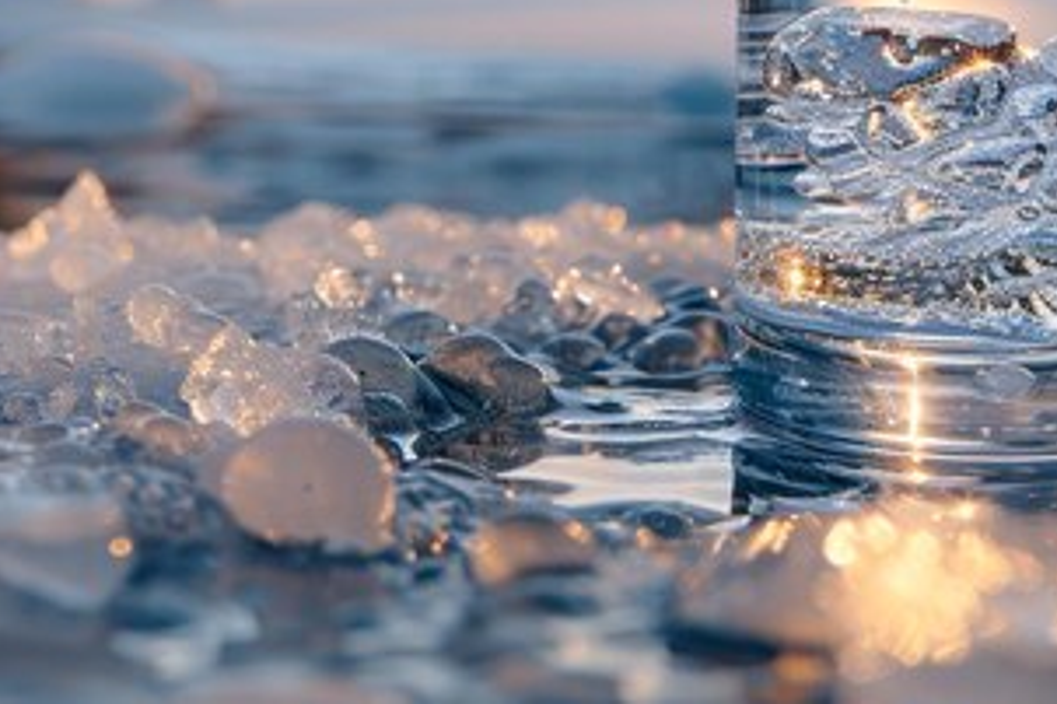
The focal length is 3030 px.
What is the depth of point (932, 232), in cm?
44.4
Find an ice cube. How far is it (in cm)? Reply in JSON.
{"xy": [880, 50], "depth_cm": 45.1}
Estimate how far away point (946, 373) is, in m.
0.439
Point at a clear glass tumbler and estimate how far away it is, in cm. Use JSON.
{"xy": [981, 64], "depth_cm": 45.0}
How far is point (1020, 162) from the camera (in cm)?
44.5
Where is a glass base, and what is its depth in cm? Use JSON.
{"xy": [971, 401], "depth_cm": 43.8}
